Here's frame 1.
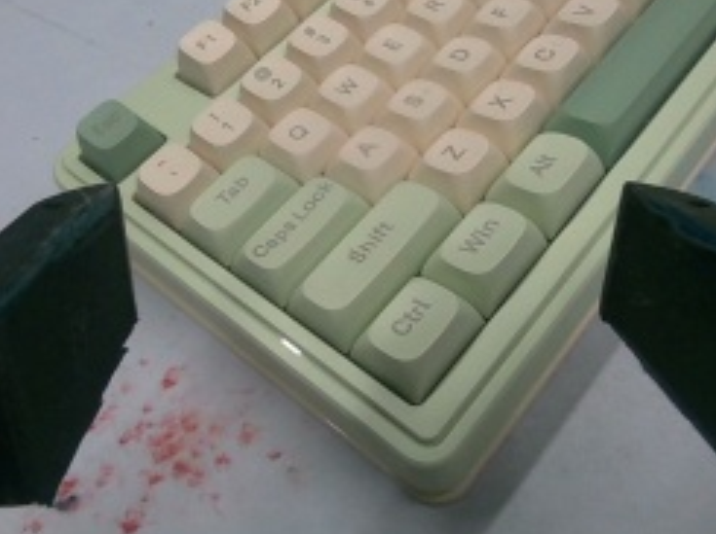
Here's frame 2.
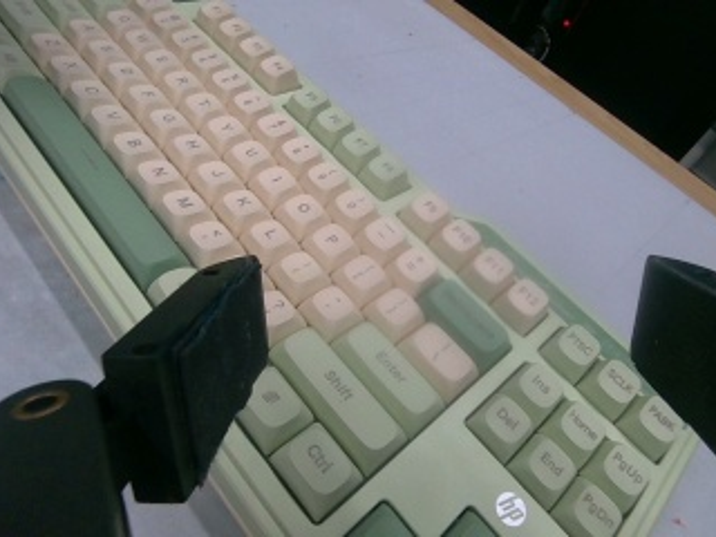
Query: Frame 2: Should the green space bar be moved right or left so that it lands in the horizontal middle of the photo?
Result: right
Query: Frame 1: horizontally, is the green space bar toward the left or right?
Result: right
